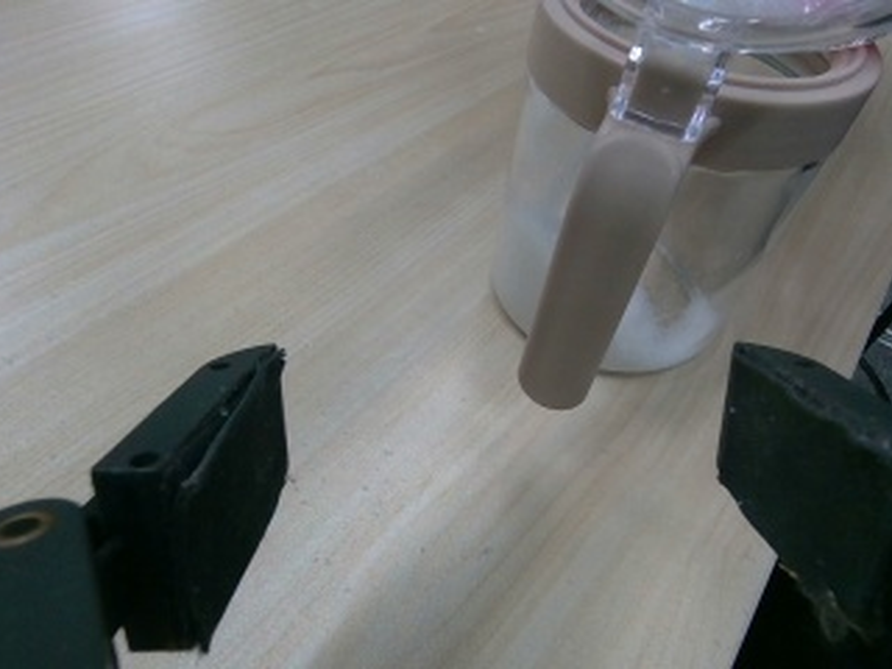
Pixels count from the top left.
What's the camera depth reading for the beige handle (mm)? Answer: 109 millimetres or so.
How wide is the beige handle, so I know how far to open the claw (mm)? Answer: Looks like 17 millimetres.
